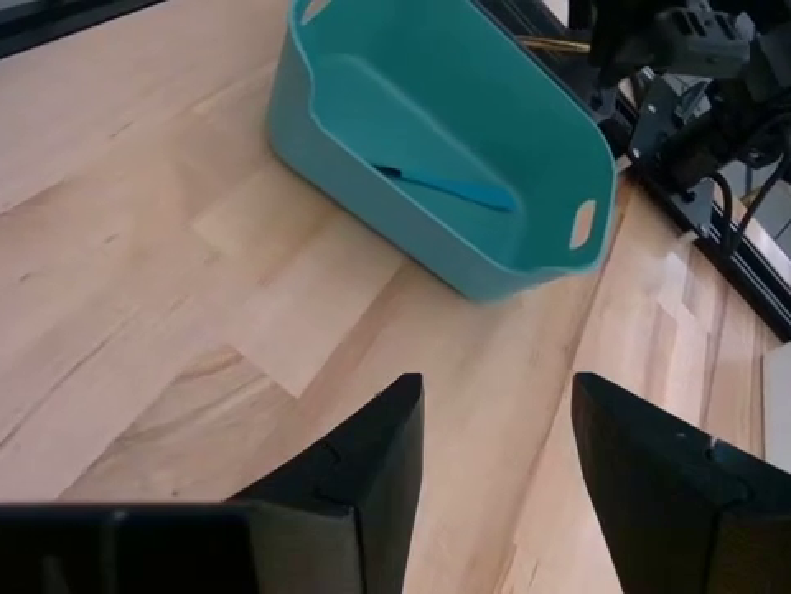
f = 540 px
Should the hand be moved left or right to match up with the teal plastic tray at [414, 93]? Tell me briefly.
From the hand's current position, the teal plastic tray at [414, 93] is to the left.
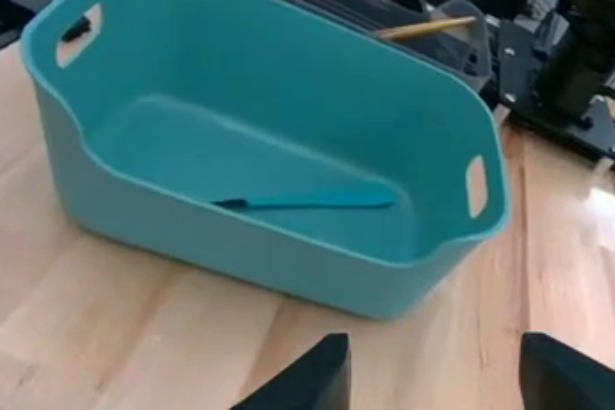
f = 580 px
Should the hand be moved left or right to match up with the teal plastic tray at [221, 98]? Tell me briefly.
From the hand's current position, the teal plastic tray at [221, 98] is to the left.
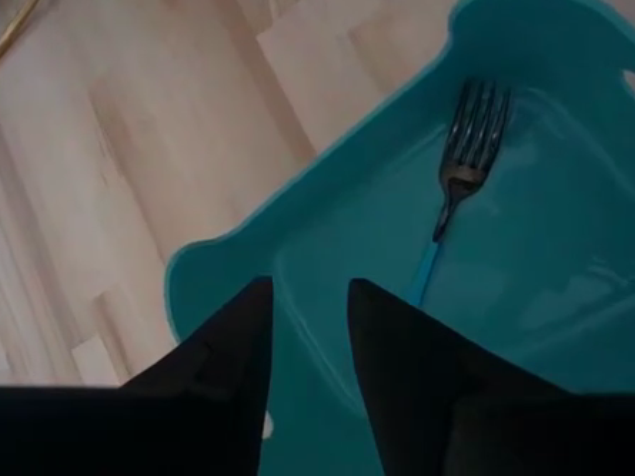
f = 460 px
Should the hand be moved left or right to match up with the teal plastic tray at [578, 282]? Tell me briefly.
From the hand's current position, the teal plastic tray at [578, 282] is to the right.
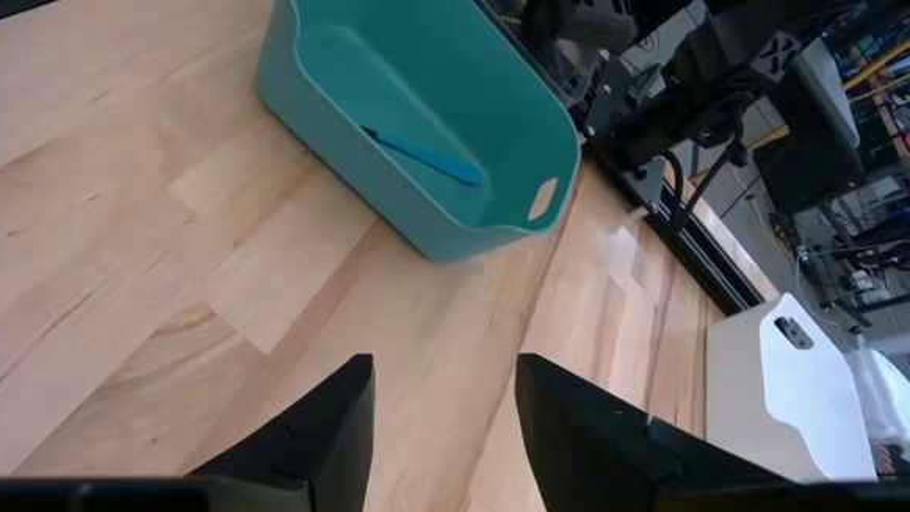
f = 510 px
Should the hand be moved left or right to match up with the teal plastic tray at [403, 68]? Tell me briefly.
From the hand's current position, the teal plastic tray at [403, 68] is to the left.
